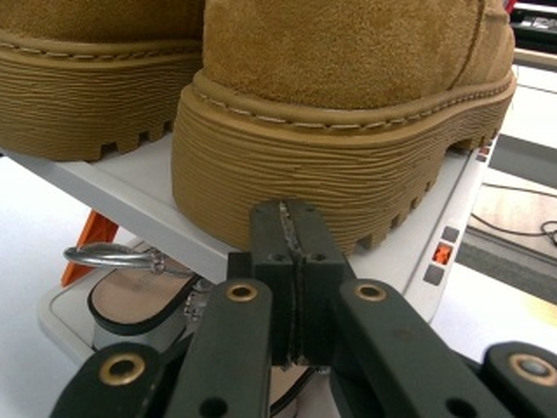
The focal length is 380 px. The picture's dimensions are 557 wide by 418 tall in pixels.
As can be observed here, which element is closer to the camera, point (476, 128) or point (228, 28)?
point (228, 28)

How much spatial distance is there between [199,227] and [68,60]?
81 mm

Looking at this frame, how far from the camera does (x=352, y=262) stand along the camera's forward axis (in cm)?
10.6

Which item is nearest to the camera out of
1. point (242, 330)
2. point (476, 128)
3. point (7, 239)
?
point (242, 330)

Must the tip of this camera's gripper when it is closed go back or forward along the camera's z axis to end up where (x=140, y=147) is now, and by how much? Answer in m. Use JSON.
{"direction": "forward", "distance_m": 0.062}

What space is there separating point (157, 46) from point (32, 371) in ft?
0.763

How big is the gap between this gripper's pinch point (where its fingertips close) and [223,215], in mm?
19

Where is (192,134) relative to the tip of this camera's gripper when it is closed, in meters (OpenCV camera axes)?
(-0.027, -0.030, 0.005)

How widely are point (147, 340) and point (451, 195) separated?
0.634ft

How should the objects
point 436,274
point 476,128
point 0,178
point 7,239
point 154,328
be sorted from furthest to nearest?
point 0,178 → point 7,239 → point 154,328 → point 476,128 → point 436,274

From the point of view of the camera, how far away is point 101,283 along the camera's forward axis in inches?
9.57

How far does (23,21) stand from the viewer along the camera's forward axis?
0.128m

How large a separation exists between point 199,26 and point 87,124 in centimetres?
7.4

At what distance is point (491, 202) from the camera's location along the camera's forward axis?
6.121 ft

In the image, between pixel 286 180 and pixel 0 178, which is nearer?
pixel 286 180

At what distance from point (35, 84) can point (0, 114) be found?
0.068 ft

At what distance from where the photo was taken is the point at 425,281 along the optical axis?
0.113m

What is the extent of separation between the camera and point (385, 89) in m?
0.110

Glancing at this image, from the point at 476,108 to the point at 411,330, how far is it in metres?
0.143

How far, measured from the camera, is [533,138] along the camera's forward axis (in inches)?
59.29

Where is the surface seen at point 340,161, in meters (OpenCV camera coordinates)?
(0.017, -0.014, 0.109)

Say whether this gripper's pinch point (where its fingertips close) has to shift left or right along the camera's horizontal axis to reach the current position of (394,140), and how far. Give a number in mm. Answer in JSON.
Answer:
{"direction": "right", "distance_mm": 34}

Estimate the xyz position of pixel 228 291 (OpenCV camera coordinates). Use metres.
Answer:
(-0.009, 0.015, 0.069)

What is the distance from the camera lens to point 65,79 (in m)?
0.135

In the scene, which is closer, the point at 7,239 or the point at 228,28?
the point at 228,28

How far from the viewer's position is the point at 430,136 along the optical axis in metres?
0.129

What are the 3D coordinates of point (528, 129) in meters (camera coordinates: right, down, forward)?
(0.985, -0.314, 1.573)
